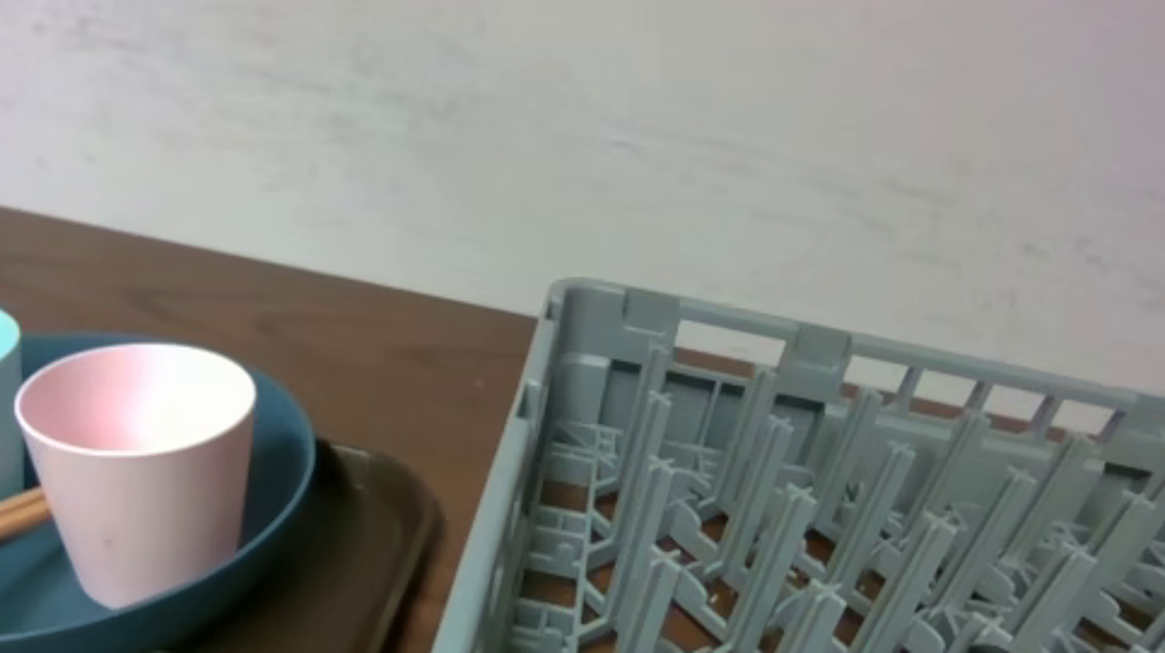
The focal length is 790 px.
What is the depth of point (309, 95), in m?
0.57
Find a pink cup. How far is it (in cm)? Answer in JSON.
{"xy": [136, 408], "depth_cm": 30.5}
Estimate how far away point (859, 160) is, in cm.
54.3
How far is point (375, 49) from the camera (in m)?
0.55
